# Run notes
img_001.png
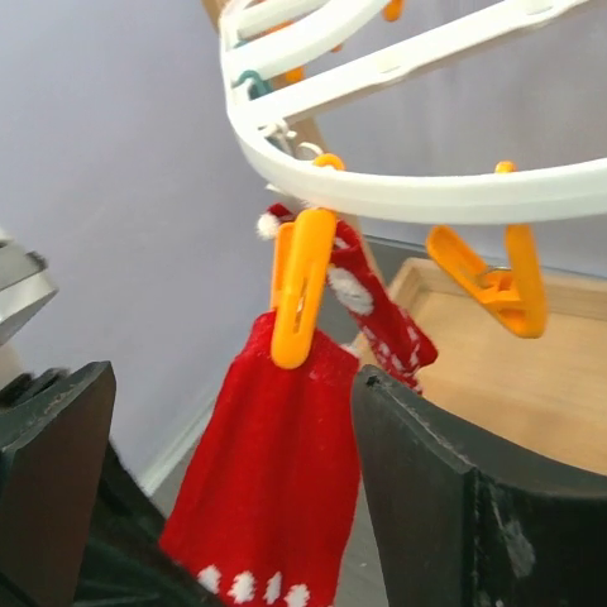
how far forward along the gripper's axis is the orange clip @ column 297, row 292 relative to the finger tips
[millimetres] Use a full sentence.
The forward distance from the fingertips along the approach axis to the orange clip @ column 297, row 292 is 52 mm.
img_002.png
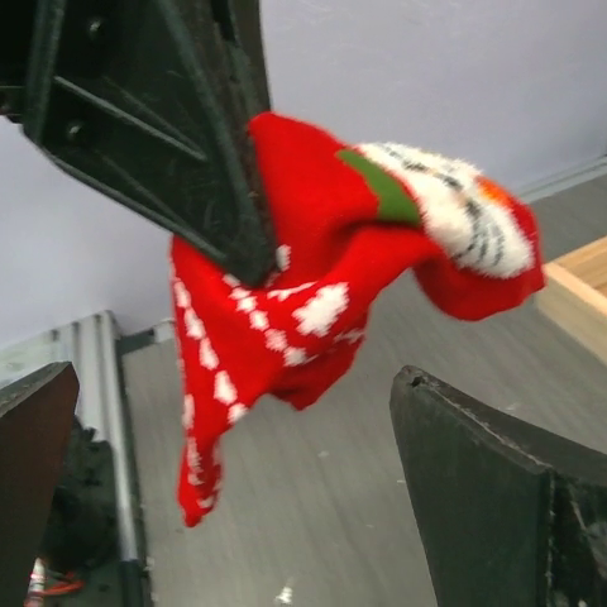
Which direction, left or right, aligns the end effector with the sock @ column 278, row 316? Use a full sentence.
Horizontally, the sock @ column 278, row 316 is offset from the gripper to the right.
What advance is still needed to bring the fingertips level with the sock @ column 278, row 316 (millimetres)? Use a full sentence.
Along the tool axis, the sock @ column 278, row 316 sits beyond the tool tip by 7 mm.
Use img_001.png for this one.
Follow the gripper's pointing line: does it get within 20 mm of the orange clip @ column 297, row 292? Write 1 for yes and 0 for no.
0
